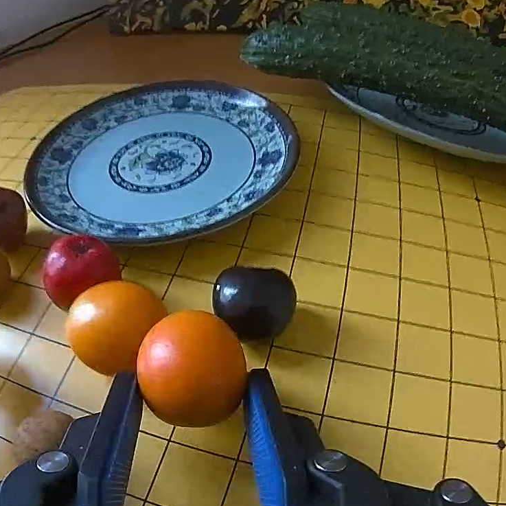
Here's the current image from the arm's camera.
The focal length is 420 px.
If you use the dark plum as a reference, is the empty blue-and-white plate at (160, 158) on the left or the right in the photo? Left.
In this wrist-camera image, is the dark plum closer to the camera than the empty blue-and-white plate at (160, 158) or farther from it? Closer.
Is the orange at (192, 366) farther from the camera or closer to it than the empty blue-and-white plate at (160, 158)? Closer.
